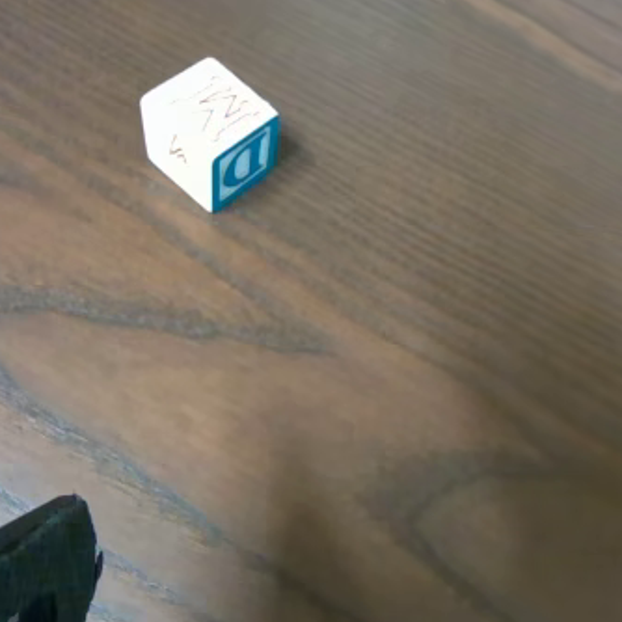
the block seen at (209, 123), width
My estimate is 42 millimetres.
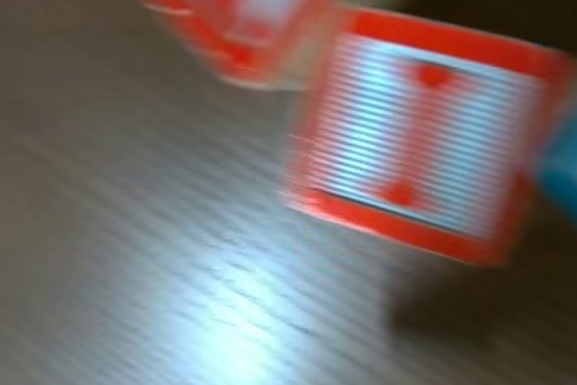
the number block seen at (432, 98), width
My estimate is 30 millimetres.
